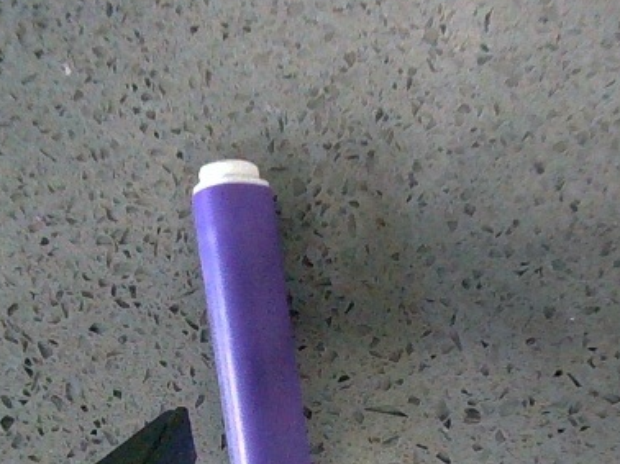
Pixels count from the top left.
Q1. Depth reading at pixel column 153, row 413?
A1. 13.5 cm.

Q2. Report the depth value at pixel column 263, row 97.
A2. 14.1 cm.

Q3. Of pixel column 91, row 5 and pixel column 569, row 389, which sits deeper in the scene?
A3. Pixel column 91, row 5.

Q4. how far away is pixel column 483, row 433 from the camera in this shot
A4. 12.5 cm.

